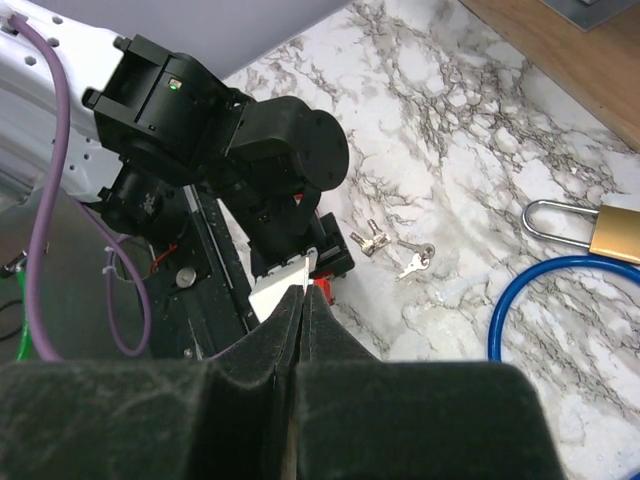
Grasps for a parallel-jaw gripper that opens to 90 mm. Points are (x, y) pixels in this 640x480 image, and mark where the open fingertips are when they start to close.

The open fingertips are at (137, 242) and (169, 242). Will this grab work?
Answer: No

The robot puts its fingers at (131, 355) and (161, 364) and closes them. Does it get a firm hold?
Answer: No

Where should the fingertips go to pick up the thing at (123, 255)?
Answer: [[135, 298], [167, 300]]

